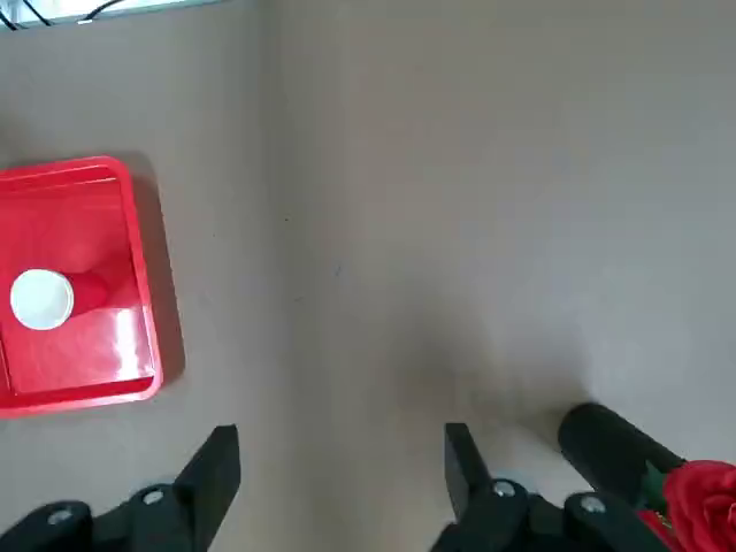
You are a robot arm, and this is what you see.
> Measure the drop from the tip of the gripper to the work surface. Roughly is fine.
approx. 460mm
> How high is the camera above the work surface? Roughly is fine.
approx. 612mm
